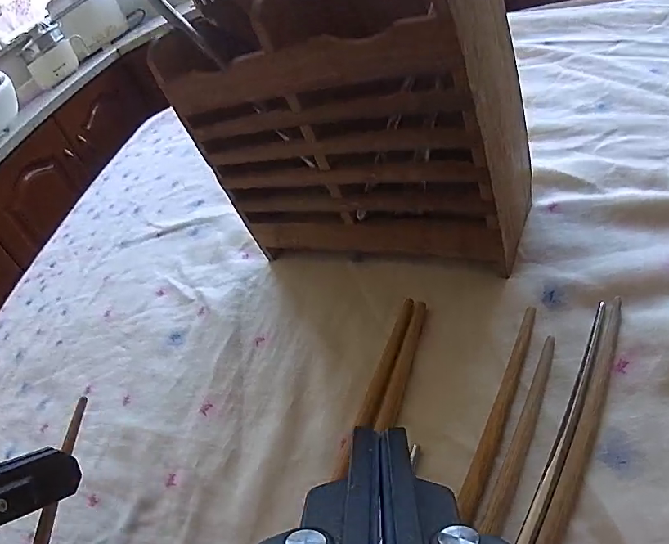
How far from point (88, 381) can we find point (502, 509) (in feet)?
0.771

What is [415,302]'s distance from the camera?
217 mm

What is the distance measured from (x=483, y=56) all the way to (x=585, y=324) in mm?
107

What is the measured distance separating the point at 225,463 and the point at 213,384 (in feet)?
0.147

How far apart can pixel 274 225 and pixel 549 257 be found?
136 millimetres

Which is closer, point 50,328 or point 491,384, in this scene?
point 491,384

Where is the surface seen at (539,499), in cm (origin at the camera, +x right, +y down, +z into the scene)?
(6.2, 6.9, 13.4)

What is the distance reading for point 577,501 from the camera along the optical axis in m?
0.130

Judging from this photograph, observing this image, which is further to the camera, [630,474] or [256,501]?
[256,501]

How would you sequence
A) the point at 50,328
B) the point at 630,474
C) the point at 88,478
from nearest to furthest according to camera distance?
the point at 630,474 → the point at 88,478 → the point at 50,328

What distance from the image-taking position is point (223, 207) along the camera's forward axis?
1.143 ft

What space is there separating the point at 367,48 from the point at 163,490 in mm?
190

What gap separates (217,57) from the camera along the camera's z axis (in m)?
0.218

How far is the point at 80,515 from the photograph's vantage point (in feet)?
0.644

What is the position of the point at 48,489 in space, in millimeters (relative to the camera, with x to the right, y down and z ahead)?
(-123, 89, 174)

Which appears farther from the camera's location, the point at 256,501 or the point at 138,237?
the point at 138,237

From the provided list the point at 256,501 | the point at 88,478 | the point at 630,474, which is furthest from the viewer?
the point at 88,478

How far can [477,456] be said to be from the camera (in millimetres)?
153

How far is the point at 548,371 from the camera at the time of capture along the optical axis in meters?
0.168

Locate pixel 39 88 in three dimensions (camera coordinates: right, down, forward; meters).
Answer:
(-1.034, -0.652, 1.457)

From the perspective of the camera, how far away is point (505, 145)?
0.626 ft

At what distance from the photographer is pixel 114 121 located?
1.385 meters

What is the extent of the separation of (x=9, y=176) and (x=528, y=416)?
1.234 m
